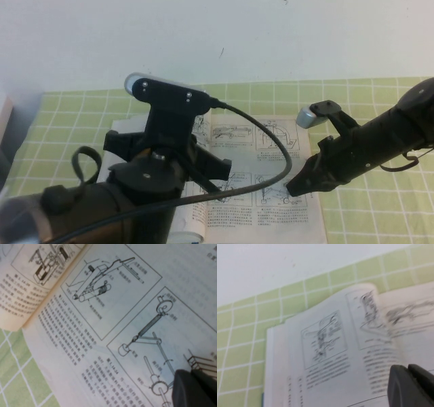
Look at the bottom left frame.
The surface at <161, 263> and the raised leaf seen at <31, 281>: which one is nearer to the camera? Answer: Going with the surface at <161, 263>.
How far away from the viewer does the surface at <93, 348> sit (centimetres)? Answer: It's about 16.5cm away.
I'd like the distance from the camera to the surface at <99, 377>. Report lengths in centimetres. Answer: Its depth is about 16.0cm.
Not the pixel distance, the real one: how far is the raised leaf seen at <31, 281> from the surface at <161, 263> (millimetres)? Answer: Roughly 111mm.
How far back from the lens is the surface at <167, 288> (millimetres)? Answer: Approximately 142mm.
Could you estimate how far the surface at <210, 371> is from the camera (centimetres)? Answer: It's 12.4cm away.
